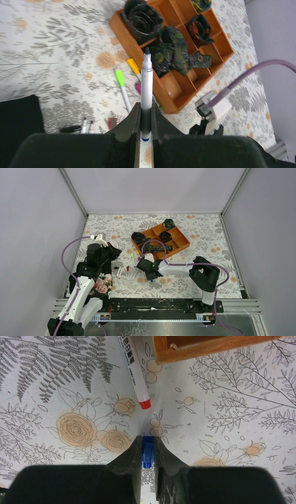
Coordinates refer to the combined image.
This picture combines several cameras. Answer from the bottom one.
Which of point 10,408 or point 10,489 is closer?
point 10,489

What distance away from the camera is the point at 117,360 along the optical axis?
0.400 feet

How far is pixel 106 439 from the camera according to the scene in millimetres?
155

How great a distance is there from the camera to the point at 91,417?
144mm

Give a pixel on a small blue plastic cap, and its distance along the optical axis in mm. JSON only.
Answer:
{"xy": [148, 453], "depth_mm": 145}

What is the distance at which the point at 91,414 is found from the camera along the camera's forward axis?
0.469 ft

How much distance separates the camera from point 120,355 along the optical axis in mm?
120

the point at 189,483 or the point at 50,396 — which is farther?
the point at 50,396

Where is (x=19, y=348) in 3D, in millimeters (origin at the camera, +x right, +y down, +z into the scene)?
(-103, -58, 119)

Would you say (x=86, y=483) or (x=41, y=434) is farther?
(x=41, y=434)

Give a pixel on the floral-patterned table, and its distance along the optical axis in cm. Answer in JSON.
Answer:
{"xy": [226, 423], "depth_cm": 14.4}

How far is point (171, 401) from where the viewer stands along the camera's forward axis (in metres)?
0.136

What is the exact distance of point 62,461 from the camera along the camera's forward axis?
0.553 feet

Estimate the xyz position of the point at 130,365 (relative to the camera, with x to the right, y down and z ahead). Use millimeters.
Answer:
(-14, -42, 113)

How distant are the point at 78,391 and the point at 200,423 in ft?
0.382

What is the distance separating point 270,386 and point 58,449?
0.212m

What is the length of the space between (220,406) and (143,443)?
78 mm

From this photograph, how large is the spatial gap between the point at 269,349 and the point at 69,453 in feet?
0.679

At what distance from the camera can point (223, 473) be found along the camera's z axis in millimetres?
34
